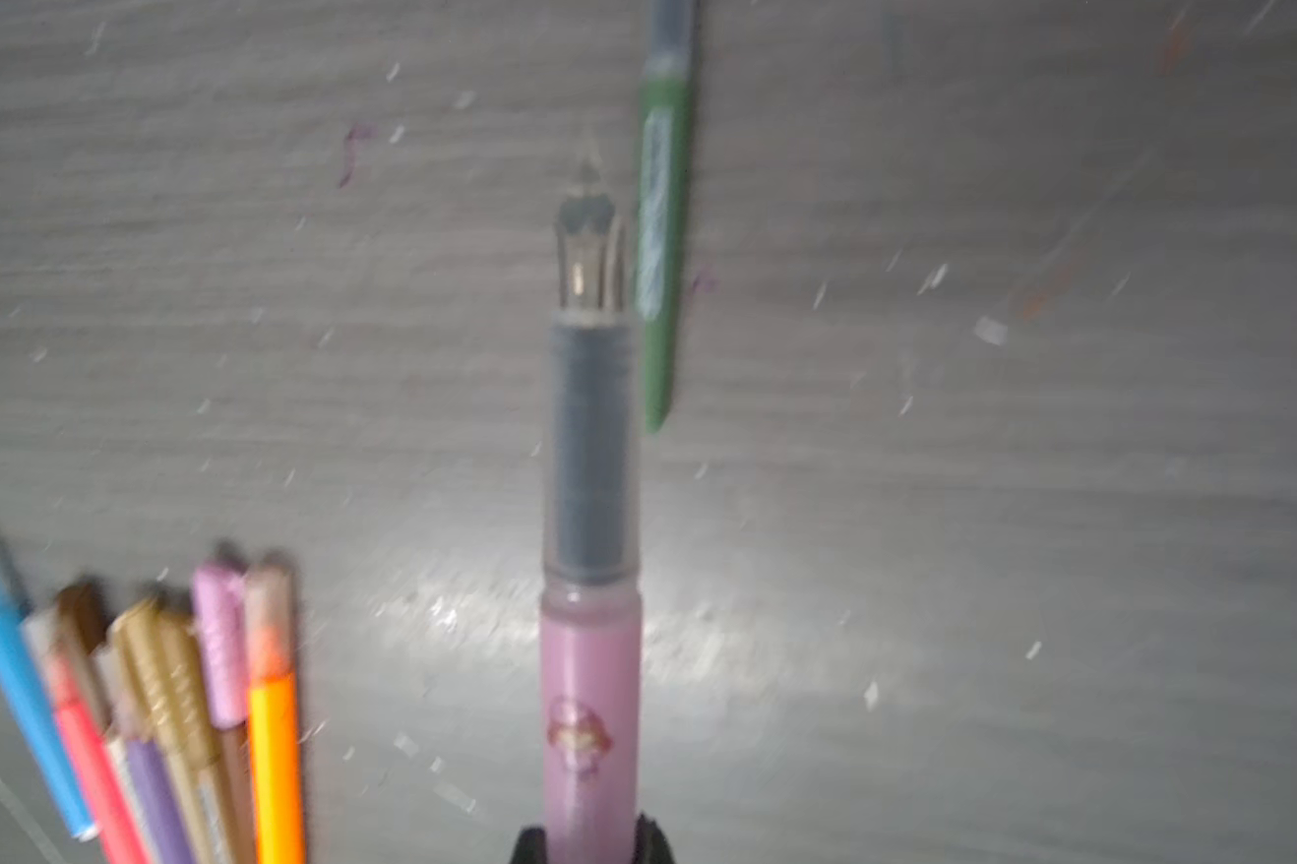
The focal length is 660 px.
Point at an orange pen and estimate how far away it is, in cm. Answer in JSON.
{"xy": [266, 585], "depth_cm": 22.5}
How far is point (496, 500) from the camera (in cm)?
20.4
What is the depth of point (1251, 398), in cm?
14.9
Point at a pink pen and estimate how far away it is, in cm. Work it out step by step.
Location: (593, 814)
Edges: (541, 614), (641, 614)
Size in the image = 641 − 541 = 100 px
Physical size ≈ 1.1 cm
Distance from the camera = focal length × physical size ÷ size in the image = 660 × 1.1 ÷ 100 = 7.3 cm
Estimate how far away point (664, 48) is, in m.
0.16
